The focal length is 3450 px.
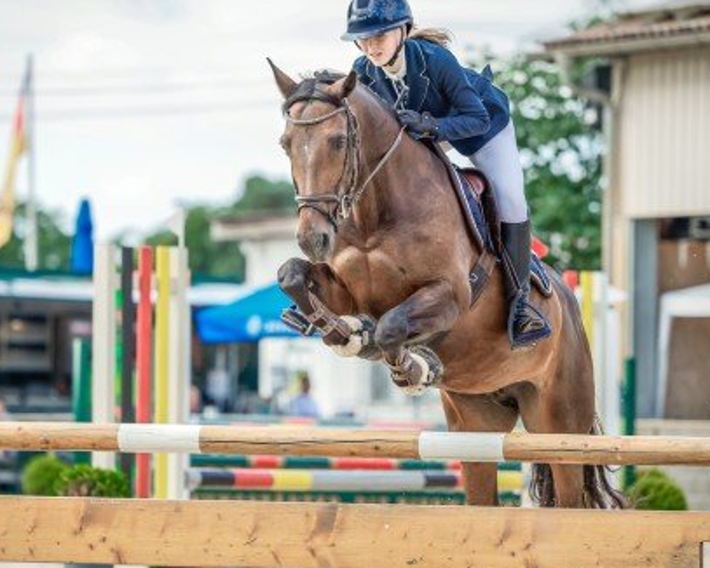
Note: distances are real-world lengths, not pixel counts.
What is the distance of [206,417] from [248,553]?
78.6 feet

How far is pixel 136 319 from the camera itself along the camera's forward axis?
1835cm

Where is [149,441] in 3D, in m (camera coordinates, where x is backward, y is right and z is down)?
(-10.53, -0.63, 0.48)

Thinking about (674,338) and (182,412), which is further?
(674,338)

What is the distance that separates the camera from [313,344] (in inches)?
1960

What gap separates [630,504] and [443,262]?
257 cm

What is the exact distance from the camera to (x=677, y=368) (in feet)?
102

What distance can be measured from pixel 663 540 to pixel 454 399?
8.66ft

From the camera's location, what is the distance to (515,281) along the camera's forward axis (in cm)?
1153

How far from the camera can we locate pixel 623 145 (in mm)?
30923

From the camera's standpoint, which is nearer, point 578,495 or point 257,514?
point 257,514

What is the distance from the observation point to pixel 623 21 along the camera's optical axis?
31.0 meters

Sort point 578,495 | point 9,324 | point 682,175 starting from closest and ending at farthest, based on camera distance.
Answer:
1. point 578,495
2. point 682,175
3. point 9,324

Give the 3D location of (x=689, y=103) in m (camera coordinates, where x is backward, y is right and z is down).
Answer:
(-29.87, 2.90, -1.56)

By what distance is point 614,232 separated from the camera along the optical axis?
103 ft

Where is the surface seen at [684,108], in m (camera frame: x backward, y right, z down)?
(-29.92, 2.86, -1.52)

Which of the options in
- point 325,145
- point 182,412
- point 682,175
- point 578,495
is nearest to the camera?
point 325,145

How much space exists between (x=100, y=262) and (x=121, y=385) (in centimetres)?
68

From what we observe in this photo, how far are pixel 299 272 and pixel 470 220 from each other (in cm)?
91

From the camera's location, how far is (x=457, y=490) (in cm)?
1978

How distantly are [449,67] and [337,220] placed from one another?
1.27 meters

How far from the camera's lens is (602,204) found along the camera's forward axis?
111 feet

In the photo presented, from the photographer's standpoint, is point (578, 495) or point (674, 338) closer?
point (578, 495)
